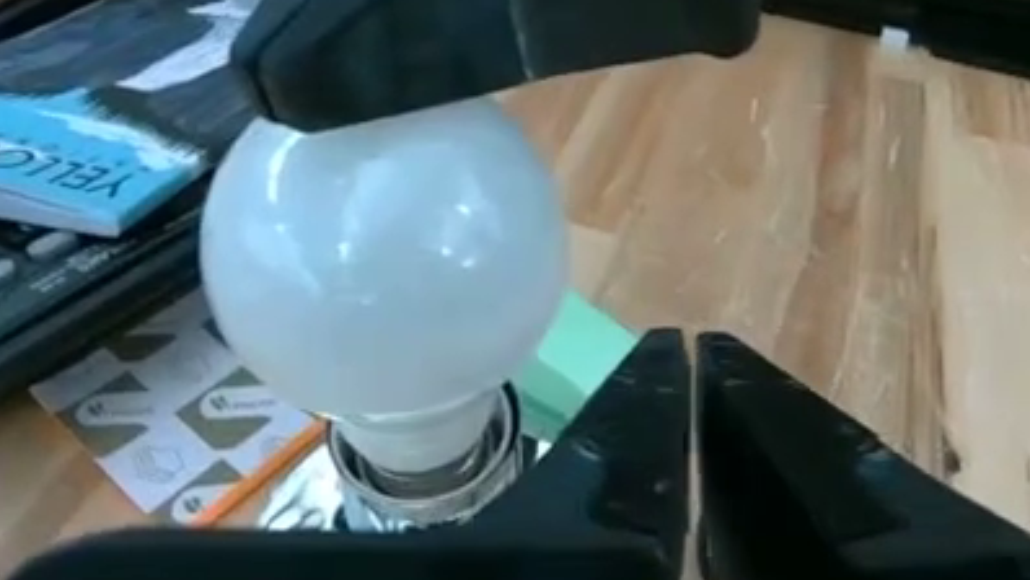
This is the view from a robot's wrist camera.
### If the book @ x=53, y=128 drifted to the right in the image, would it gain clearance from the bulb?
No

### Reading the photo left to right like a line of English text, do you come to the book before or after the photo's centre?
Before

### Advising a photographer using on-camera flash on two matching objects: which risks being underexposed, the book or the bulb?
The book

